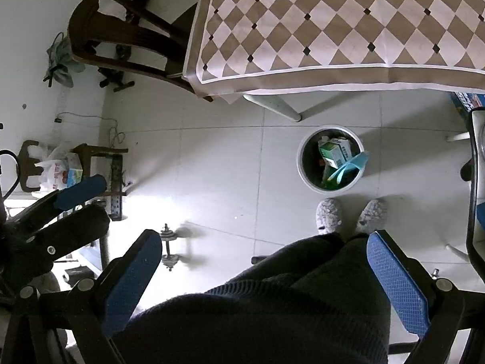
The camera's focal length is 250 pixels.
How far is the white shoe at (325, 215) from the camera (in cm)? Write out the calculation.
Actual size: about 12.2 cm
Opposite edges: (315, 217), (342, 214)
Size in the image = sqrt((342 - 315)^2 + (217 - 214)^2) = 27 px
Distance from the camera = focal length * actual size / size in the image = 250 * 12.2 / 27 = 113.0 cm
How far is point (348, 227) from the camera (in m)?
1.072
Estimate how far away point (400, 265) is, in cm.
8.4
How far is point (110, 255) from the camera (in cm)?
201.7
